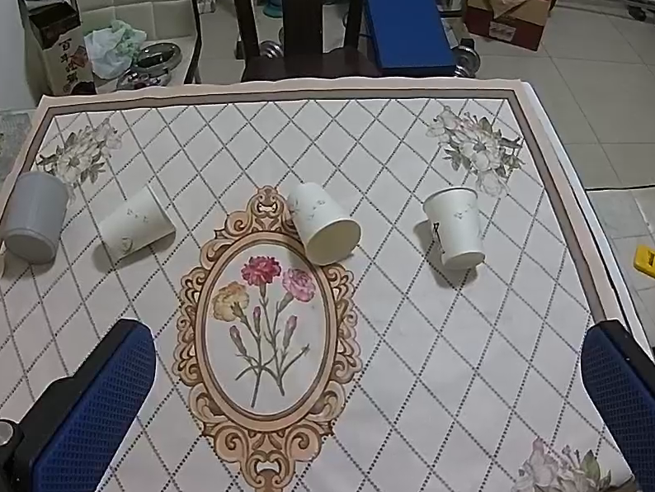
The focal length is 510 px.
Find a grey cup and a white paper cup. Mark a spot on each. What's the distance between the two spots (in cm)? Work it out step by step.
Grey cup: pixel (35, 210), depth ≈ 57.0 cm
White paper cup: pixel (328, 234), depth ≈ 59.8 cm
Difference in the image plane ≈ 39.6 cm
Depth difference = 59.8 − 57.0 = 2.8 cm
Total distance = √(difference in the image plane² + depth difference²) = √(39.6² + 2.8²) = 39.7 cm
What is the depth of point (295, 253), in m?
0.642
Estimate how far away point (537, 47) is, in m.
2.323
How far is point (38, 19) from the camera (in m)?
1.070
